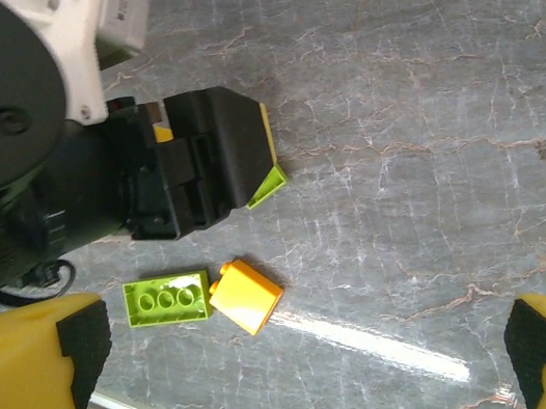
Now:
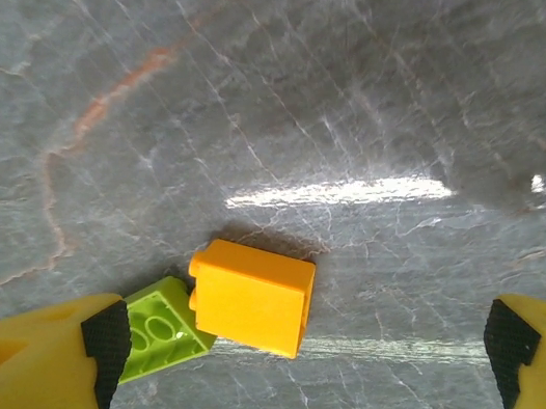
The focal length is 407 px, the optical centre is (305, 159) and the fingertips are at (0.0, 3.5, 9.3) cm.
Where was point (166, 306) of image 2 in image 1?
[196, 285]
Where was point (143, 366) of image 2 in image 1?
[159, 319]
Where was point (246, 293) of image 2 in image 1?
[247, 289]
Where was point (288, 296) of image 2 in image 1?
[267, 297]
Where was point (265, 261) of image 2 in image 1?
[261, 278]
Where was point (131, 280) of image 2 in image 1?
[176, 267]
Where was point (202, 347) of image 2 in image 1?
[205, 314]
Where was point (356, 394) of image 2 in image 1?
[272, 380]
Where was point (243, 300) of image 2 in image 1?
[243, 293]
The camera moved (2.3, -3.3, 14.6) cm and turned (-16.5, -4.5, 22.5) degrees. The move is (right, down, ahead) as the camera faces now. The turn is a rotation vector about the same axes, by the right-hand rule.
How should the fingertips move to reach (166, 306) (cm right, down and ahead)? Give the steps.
In image 1: (196, 285)
Lens distortion: small
Without the rotation = (196, 285) rotated by (16.5, 4.5, -22.5) degrees = (265, 189)
Disparity in y = 189 - 306 = -117 px
Pixels from centre = 189 - 159 = 30 px
Depth = (focal length * move down - pixels from centre * move ahead) / disparity = (407 * (-3.3) - 30 * 14.6) / (-117) = (-1343.1 - 438) / (-117) = -1781.1 / (-117) = 15.2 cm
Right of the camera = (x - centre x) * depth / focal length = (166 - 305) * 15.2 / 407 = -5.2 cm
Down from the camera = (y - centre y) * depth / focal length = (306 - 159) * 15.2 / 407 = 5.5 cm
Offset = (right, down, depth) - fingertips = (-5.2, 5.5, 15.2) - (0.0, 3.5, 9.3) = (-5.2, 2.0, 5.9) cm
Would closing now pinch that exact spot? no
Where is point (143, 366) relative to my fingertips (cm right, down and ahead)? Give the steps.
In image 1: (159, 319)
Lens distortion: small
Without the rotation = (159, 319) rotated by (16.5, 4.5, -22.5) degrees = (247, 228)
Disparity in y = 228 - 366 = -138 px
Pixels from centre = 228 - 159 = 69 px
Depth = (focal length * move down - pixels from centre * move ahead) / disparity = (407 * (-3.3) - 69 * 14.6) / (-138) = (-1343.1 - 1007.4) / (-138) = -2350.5 / (-138) = 17.0 cm
Right of the camera ~ -6.8 cm
Down from the camera ~ 8.8 cm
Offset = (right, down, depth) - fingertips = (-6.8, 8.8, 17.0) - (0.0, 3.5, 9.3) = (-6.8, 5.3, 7.7) cm
Would closing now pinch that exact spot? no
